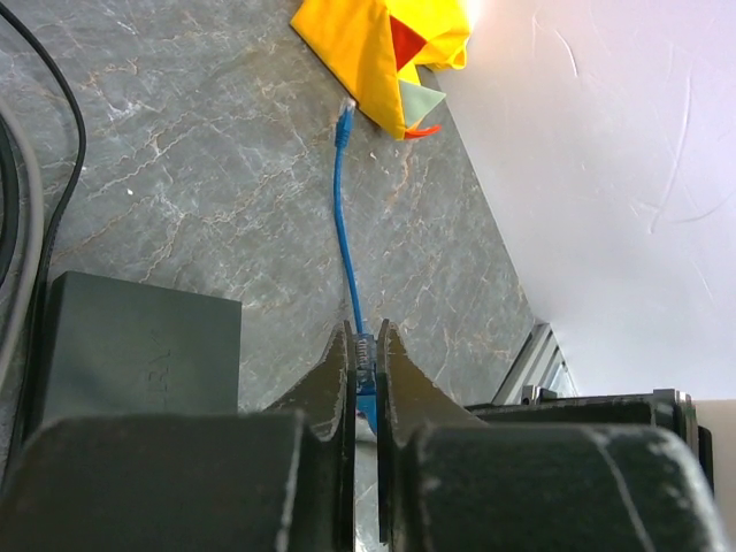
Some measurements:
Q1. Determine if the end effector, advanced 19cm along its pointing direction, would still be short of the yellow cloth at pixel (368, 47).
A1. Yep.

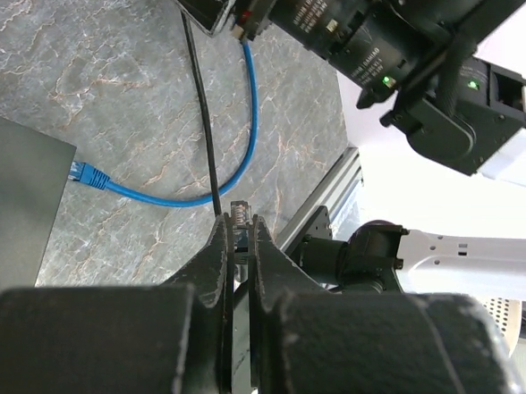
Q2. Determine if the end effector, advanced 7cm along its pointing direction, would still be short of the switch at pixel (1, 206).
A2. Nope.

